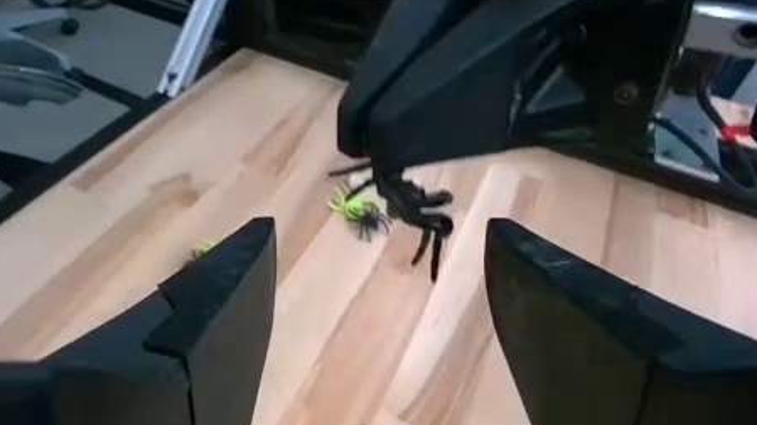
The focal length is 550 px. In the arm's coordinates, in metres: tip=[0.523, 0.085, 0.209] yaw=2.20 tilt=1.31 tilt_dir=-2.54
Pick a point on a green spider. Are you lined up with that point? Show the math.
Green spider: at (349, 203)
Going straight down, the gripper lands at: (393, 248)
Gap right in the image ≈ 0.015 m, after correcting for the viewing angle (in raw pixels, the point is left of the landing spot)
Gap up in the image ≈ 0.233 m
Image right, in the arm's axes = (cos(yaw), sin(yaw)) = (cos(2.20), sin(2.20)) = (-0.589, 0.808)
Image up, in the arm's axes = (-sin(yaw), cos(yaw)) = (-0.808, -0.589)
Move = gap right · image right + gap up · image up = 0.015 · (-0.589, 0.808) + 0.233 · (-0.808, -0.589) = (-0.197, -0.125) m
Target = tip + move = (0.523, 0.085) + (-0.197, -0.125) = (0.326, -0.040) m
Length of the move = √((-0.197)² + (-0.125)²) = 0.233 m
Lined up (within 0.02 m)? 0.233 ≥ 0.02, so no
